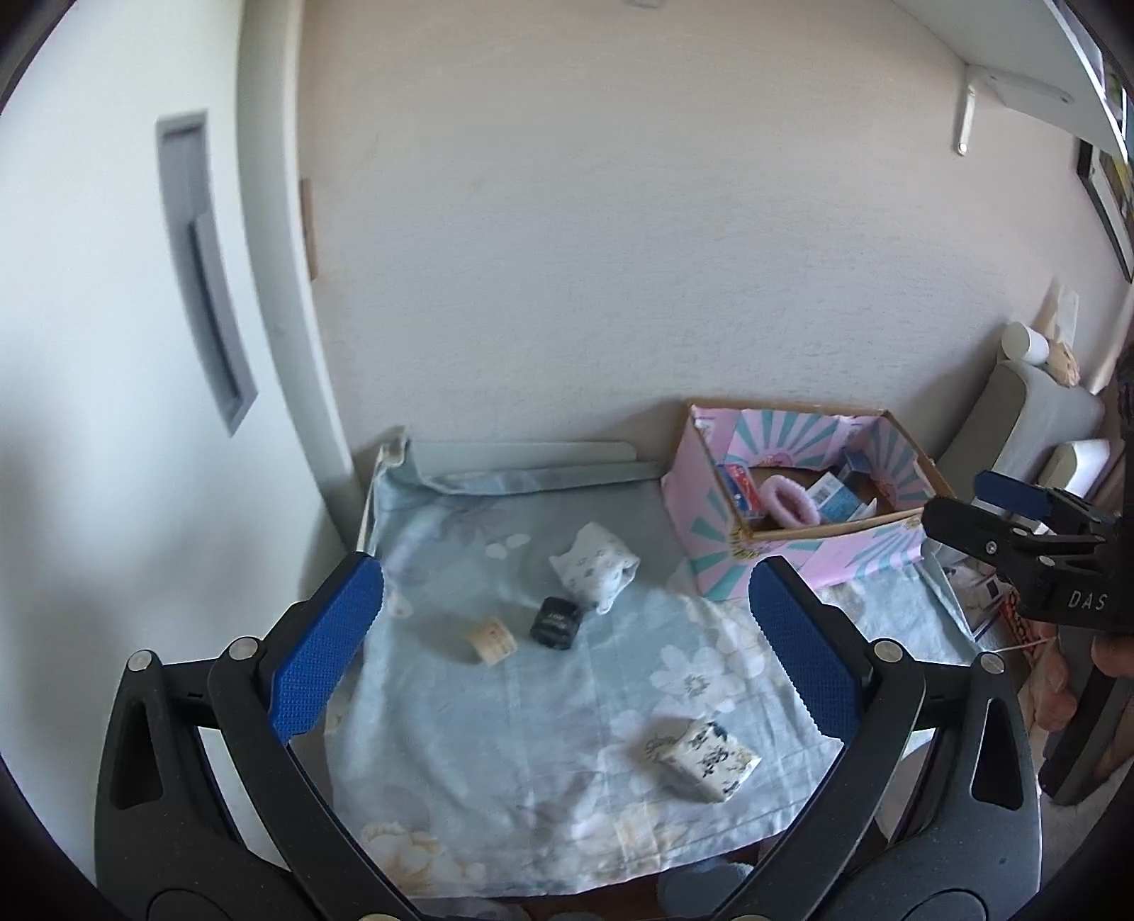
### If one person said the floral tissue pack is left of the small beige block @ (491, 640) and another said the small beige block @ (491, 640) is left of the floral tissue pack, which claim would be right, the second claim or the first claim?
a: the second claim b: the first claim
a

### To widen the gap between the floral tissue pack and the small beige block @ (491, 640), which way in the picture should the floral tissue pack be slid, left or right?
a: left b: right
b

